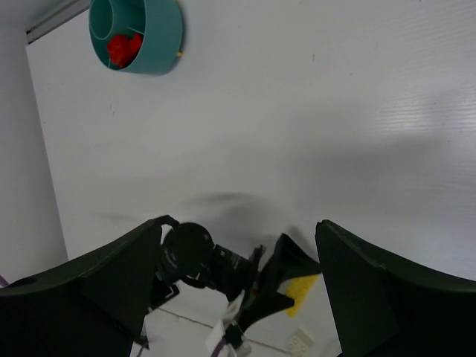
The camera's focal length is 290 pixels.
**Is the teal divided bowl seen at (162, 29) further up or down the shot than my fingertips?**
up

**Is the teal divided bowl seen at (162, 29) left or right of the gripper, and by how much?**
0.119 m left

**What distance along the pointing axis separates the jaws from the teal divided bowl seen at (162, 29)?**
~0.395 m

